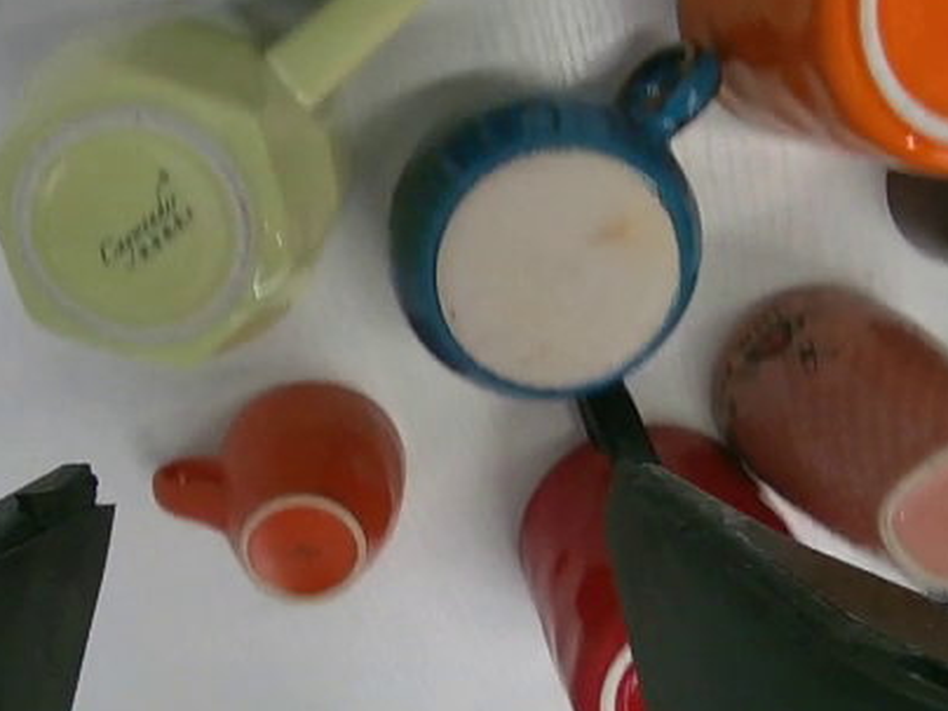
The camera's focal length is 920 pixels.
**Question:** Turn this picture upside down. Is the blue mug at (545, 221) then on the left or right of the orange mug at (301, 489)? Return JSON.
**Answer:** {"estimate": "left"}

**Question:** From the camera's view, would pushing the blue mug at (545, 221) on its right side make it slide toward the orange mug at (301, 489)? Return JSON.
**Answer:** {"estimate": "yes"}

